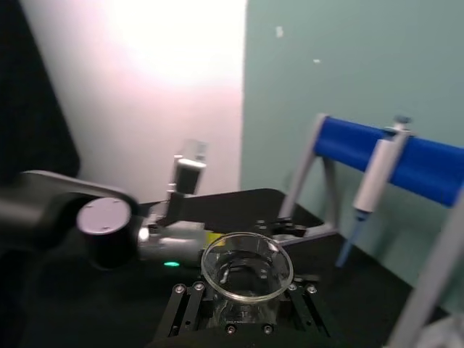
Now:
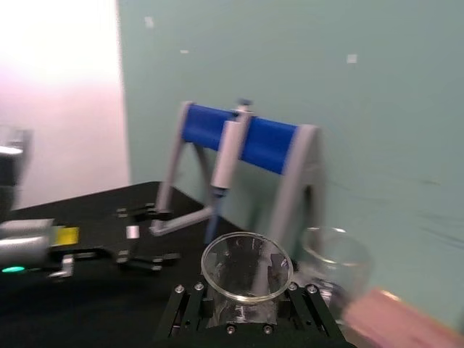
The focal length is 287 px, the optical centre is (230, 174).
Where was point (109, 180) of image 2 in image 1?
[220, 181]
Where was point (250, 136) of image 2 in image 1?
[406, 158]
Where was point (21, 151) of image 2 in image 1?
[205, 165]
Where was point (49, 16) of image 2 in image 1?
[189, 32]
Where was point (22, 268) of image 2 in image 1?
[178, 264]
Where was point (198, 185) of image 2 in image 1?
[318, 200]
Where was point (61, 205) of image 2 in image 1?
[187, 203]
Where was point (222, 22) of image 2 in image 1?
[369, 30]
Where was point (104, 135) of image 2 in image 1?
[221, 140]
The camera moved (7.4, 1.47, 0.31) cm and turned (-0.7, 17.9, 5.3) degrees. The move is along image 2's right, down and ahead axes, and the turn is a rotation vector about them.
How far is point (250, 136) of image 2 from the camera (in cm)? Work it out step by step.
In image 1: (406, 158)
Lens distortion: small
Without the rotation = (406, 158) rotated by (0.7, -17.9, -5.3) degrees = (298, 146)
Parallax in x = 298 - 250 = 48 px
Pixels from centre = 298 - 230 = 68 px
Depth = (focal length × move right - pixels from centre × move ahead) / parallax = (287 × 7.4 - 68 × 0.31) / 48 = (2123.8 - 21.08) / 48 = 2102.72 / 48 = 43.8 cm
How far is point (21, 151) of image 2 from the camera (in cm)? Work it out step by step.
In image 1: (205, 165)
Lens distortion: small
Without the rotation = (205, 165) rotated by (0.7, -17.9, -5.3) degrees = (108, 168)
Parallax in x = 108 - 21 = 87 px
Pixels from centre = 108 - 230 = -122 px
Depth = (focal length × move right - pixels from centre × move ahead) / parallax = (287 × 7.4 - (-122) × 0.31) / 87 = (2123.8 - (-37.82)) / 87 = 2161.62 / 87 = 24.8 cm
